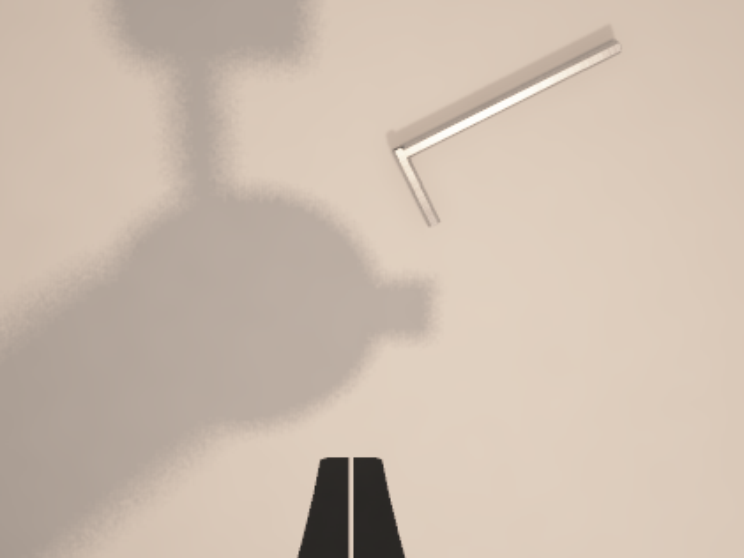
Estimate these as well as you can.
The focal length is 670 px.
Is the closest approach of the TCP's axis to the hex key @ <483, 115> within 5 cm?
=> No
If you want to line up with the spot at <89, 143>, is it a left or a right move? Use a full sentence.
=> To center on the spot at <89, 143>, the arm must translate left.
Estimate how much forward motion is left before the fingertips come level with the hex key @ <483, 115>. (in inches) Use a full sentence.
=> The fingertips would draw level with the hex key @ <483, 115> after a forward move of 4.4 in.
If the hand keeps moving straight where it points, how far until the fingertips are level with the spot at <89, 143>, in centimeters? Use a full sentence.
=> To be level with the spot at <89, 143>, the gripper must still advance 11.6 cm.
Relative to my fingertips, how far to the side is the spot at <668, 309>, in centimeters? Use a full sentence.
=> The lateral move that lines the hand up with the spot at <668, 309> is 12.3 cm to the right.
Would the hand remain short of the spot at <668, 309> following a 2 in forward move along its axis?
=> Yes
